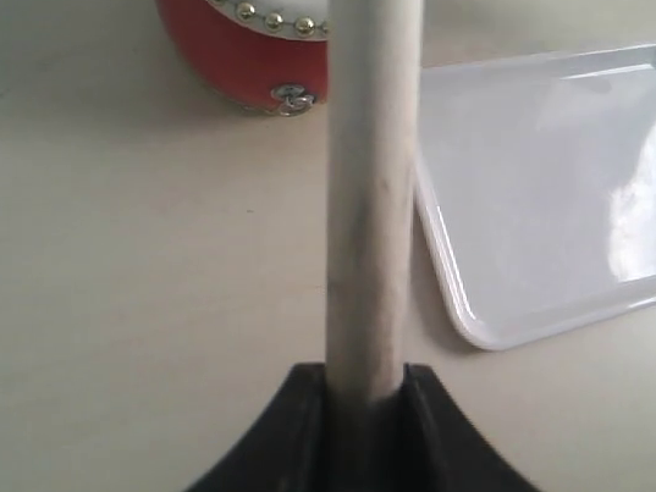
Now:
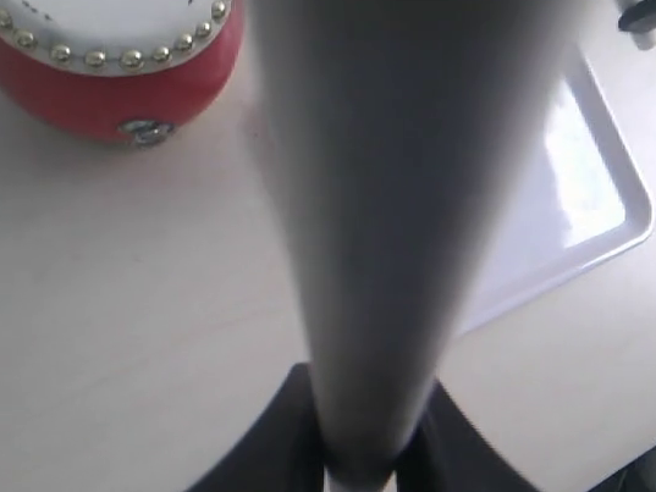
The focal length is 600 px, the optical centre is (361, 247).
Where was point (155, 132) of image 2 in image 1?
[303, 100]
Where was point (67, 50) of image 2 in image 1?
[252, 9]
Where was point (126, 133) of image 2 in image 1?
[276, 97]
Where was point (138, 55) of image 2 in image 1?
[310, 23]
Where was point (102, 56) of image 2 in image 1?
[279, 19]
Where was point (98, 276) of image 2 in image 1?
[224, 225]
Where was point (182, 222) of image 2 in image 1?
[303, 189]
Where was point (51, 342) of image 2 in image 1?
[176, 278]
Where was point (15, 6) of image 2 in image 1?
out of view
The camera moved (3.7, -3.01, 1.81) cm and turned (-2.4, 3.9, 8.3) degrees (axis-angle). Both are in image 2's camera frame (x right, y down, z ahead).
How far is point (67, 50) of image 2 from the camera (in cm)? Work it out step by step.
In image 1: (252, 9)
Lens distortion: small
With the camera's turn undone = (252, 9) rotated by (2.4, -3.9, -8.3) degrees = (171, -3)
Shift in x = 171 − 67 = 104 px
Pixels from centre = 171 − 361 = -190 px
Depth = (focal length × move right − pixels from centre × move ahead) ÷ shift = (600 × 3.7 − (-190) × 1.81) ÷ 104 = (2220 − (-343.9)) ÷ 104 = 2563.9 ÷ 104 = 24.7 cm
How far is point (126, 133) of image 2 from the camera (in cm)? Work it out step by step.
In image 1: (276, 97)
Lens distortion: small
With the camera's turn undone = (276, 97) rotated by (2.4, -3.9, -8.3) degrees = (210, 85)
Shift in x = 210 − 126 = 84 px
Pixels from centre = 210 − 361 = -151 px
Depth = (focal length × move right − pixels from centre × move ahead) ÷ shift = (600 × 3.7 − (-151) × 1.81) ÷ 84 = (2220 − (-273.31)) ÷ 84 = 2493.31 ÷ 84 = 29.7 cm
